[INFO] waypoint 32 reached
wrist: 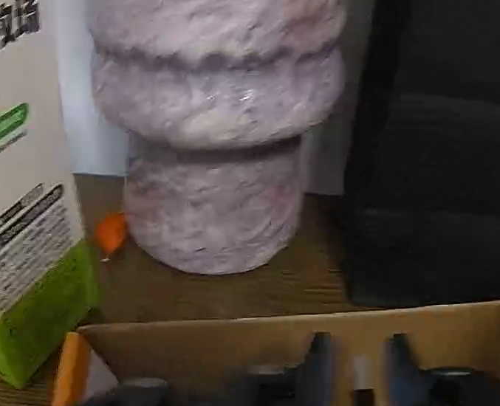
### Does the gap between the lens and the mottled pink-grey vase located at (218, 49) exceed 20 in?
No

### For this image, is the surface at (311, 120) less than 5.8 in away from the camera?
No

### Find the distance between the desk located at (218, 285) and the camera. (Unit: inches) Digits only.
12.5

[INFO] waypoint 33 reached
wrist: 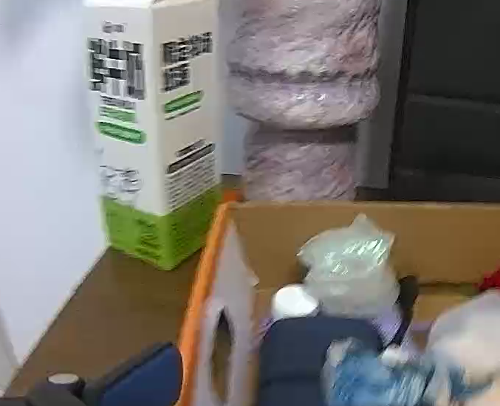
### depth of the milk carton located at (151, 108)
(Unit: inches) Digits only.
14.4

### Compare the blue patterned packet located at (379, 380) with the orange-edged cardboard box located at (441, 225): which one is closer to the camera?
blue patterned packet

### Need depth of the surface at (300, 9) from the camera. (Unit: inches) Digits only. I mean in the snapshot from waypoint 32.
8.8

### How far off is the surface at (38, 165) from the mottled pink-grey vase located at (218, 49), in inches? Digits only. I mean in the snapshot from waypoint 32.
3.6

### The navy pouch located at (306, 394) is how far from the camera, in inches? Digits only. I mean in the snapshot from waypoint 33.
10.3

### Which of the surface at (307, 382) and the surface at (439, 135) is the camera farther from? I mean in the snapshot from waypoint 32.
surface at (439, 135)

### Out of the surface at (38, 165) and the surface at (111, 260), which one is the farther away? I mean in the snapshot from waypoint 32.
surface at (111, 260)

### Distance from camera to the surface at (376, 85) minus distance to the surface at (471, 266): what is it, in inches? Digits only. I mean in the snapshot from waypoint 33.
2.6

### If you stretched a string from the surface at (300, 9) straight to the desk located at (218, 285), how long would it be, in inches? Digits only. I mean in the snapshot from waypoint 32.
6.4

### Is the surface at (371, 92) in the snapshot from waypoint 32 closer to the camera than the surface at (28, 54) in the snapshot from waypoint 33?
Yes

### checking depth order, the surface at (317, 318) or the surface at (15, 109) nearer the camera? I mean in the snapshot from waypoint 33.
surface at (317, 318)

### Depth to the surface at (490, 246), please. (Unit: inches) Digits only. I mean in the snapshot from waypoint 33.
14.8

